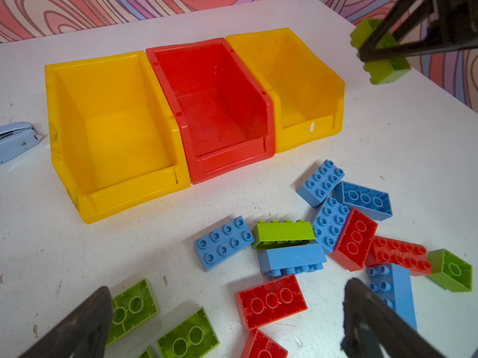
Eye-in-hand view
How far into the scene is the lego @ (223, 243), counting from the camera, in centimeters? 23.0
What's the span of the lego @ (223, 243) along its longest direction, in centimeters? 6.4
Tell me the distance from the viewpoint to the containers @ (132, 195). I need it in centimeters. 23.0
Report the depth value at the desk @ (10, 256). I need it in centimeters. 22.1
